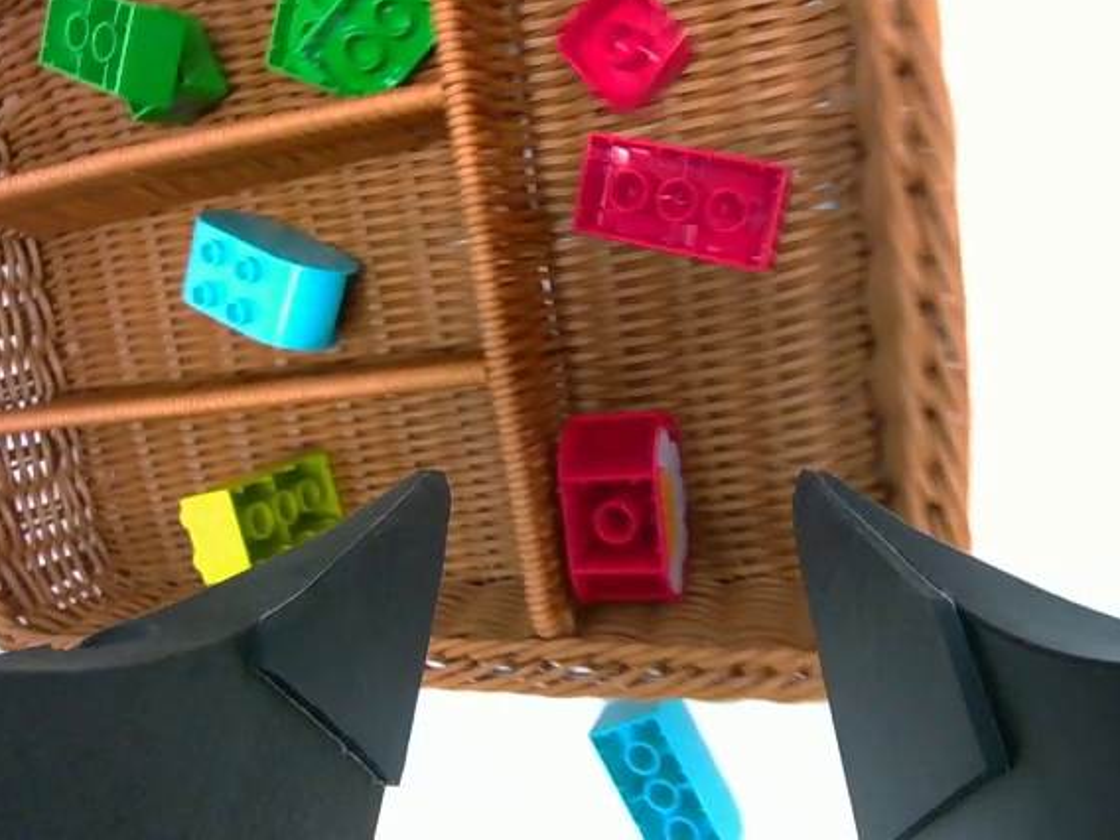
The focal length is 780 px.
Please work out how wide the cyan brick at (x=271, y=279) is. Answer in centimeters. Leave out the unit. 5.7
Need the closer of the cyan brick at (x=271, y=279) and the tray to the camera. tray
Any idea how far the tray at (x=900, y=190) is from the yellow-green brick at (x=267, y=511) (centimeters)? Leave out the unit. 24.0
